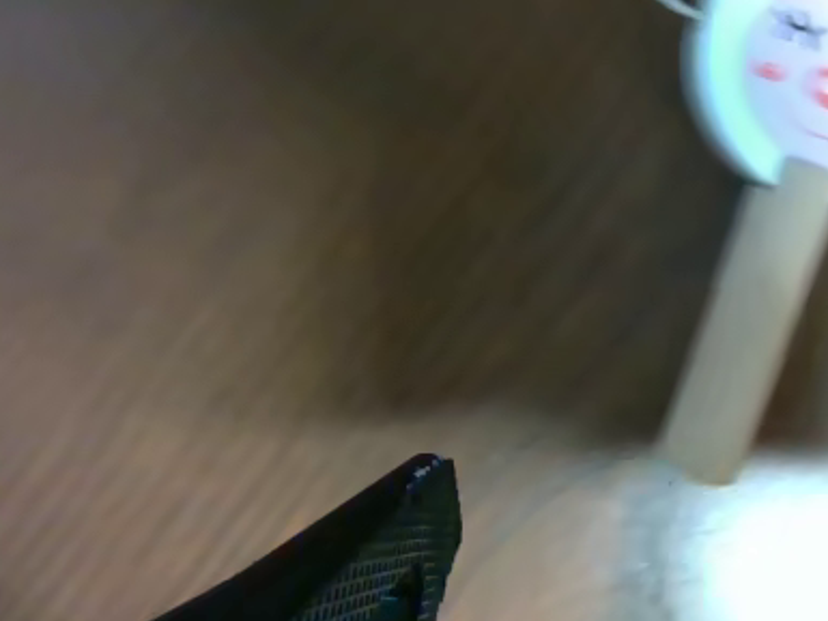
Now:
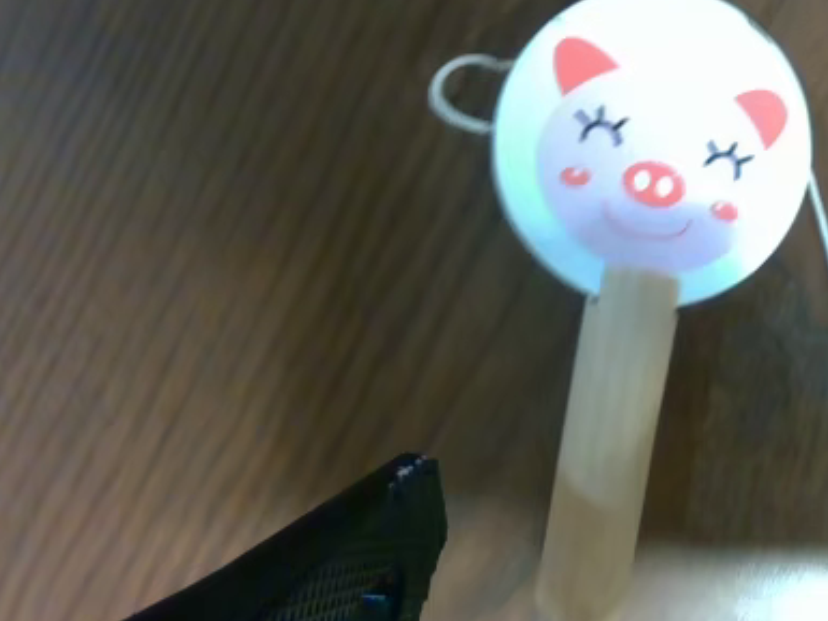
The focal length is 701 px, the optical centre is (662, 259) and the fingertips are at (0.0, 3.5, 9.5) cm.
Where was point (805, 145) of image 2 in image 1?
out of view
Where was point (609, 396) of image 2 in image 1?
[768, 272]
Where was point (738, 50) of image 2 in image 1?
out of view
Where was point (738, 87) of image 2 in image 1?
out of view
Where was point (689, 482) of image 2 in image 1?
[809, 370]
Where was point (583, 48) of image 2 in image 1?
out of view
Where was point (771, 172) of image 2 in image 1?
out of view
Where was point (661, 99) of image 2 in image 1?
out of view
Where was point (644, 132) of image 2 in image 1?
out of view
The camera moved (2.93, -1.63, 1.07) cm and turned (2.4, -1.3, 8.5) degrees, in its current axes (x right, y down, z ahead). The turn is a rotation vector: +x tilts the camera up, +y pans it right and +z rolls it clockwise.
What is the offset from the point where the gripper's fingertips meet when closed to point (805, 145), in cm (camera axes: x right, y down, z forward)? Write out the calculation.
Same point in image 1: out of view, so can't triangulate
Estimated depth ≈ 11.1 cm
Right of the camera = (x - centre x) · depth / focal length = (805 - 662) · 11.1 / 701 = 2.3 cm
Down from the camera = (y - centre y) · depth / focal length = (145 - 259) · 11.1 / 701 = -1.8 cm
Offset = (right, down, depth) - fingertips = (2.3, -1.8, 11.1) - (0.0, 3.5, 9.5) = (2.3, -5.3, 1.6) cm
Between the fingers? no
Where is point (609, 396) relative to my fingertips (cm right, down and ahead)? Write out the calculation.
Same point in image 1: (768, 272)
Lens distortion: small
With the camera's turn undone = (768, 272) rotated by (-2.4, 1.3, -8.5) degrees = (787, 284)
Disparity in x = 787 - 609 = 178 px
Pixels from centre = 787 - 662 = 125 px
Depth = (focal length · move right - pixels from centre · move ahead) / disparity = (701 · 2.93 - 125 · 1.07) / 178 = (2053.93 - 133.75) / 178 = 1920.18 / 178 = 10.8 cm
Right of the camera = (x - centre x) · depth / focal length = (609 - 662) · 10.8 / 701 = -0.8 cm
Down from the camera = (y - centre y) · depth / focal length = (396 - 259) · 10.8 / 701 = 2.1 cm
Offset = (right, down, depth) - fingertips = (-0.8, 2.1, 10.8) - (0.0, 3.5, 9.5) = (-0.8, -1.4, 1.3) cm
Between the fingers? no
